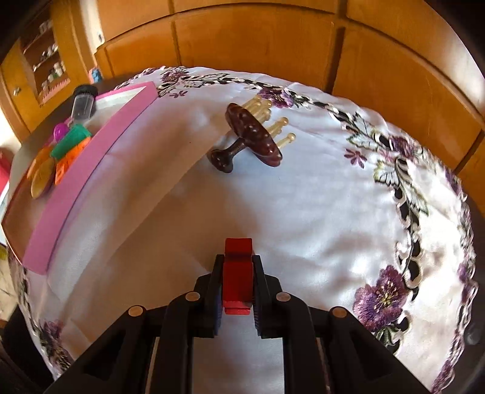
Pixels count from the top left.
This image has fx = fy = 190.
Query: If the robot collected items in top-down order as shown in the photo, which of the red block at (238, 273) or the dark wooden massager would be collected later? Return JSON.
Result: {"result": "the red block"}
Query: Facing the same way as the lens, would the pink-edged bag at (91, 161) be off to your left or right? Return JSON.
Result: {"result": "left"}
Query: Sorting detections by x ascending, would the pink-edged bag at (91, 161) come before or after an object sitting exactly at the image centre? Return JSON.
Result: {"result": "before"}
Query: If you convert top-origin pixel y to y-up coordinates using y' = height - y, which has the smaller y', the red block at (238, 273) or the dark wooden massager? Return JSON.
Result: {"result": "the red block"}
